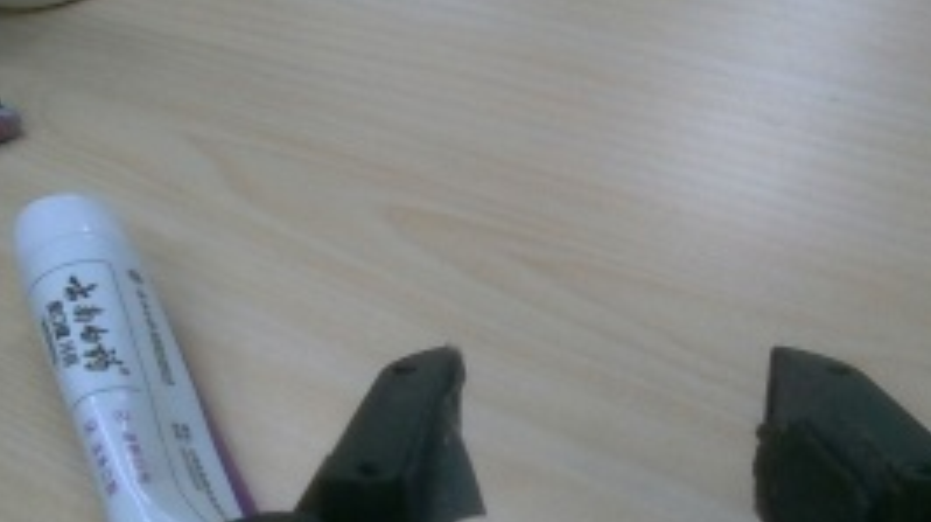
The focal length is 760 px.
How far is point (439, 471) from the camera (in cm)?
8.5
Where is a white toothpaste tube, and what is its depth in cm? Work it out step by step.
Position in the image: (173, 492)
Opposite edges: (75, 418), (192, 381)
Size in the image = sqrt((192 - 75)**2 + (418 - 381)**2) = 123 px
Physical size ~ 2.7 cm
Distance from the camera = focal length * physical size / size in the image = 760 * 2.7 / 123 = 16.7 cm
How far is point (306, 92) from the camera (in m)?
0.28
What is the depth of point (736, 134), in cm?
26.2
